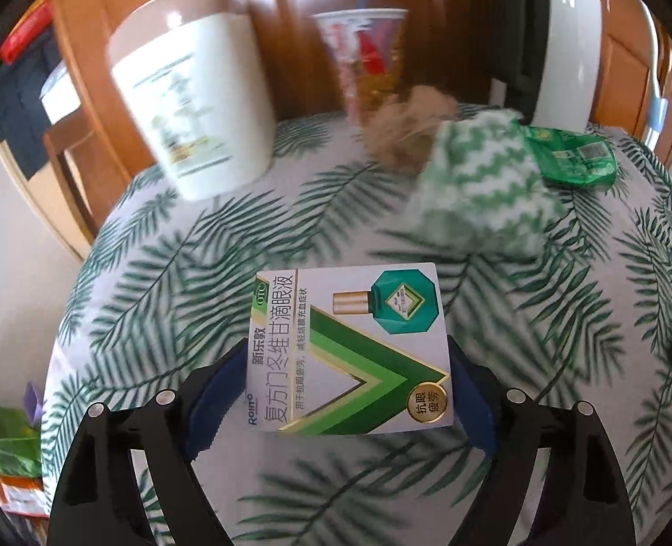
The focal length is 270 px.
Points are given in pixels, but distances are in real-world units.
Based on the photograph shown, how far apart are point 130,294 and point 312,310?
0.162 metres

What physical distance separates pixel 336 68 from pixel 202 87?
0.126m

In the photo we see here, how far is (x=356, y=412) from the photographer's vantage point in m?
0.088

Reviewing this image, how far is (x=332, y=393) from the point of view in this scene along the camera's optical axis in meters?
0.092

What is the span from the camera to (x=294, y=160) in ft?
0.768

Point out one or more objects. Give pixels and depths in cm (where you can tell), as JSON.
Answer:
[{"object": "green-and-white zigzag cloth", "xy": [475, 193], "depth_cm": 11.9}, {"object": "leaf-print worktop", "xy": [174, 304], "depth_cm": 15.7}, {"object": "crushed green can", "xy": [573, 162]}, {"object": "flat white-and-green cardboard eye-drop box", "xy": [349, 352], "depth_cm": 9.9}]

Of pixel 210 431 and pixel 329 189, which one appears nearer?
pixel 210 431

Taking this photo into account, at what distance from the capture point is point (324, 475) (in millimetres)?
93

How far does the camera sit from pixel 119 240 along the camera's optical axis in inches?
8.51

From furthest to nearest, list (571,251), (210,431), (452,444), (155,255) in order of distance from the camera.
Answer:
(155,255)
(571,251)
(452,444)
(210,431)

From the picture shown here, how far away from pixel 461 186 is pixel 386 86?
0.526 feet

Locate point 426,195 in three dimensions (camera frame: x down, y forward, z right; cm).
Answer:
(-4.0, 13.0, 4.6)

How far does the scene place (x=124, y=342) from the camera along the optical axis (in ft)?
0.473

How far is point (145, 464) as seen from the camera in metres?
0.095

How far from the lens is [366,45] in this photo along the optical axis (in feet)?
0.560

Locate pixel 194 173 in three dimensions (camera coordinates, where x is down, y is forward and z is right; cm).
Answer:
(-8.2, 19.4, -11.8)

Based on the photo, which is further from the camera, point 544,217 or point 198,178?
point 198,178

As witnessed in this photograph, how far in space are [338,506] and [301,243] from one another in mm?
147
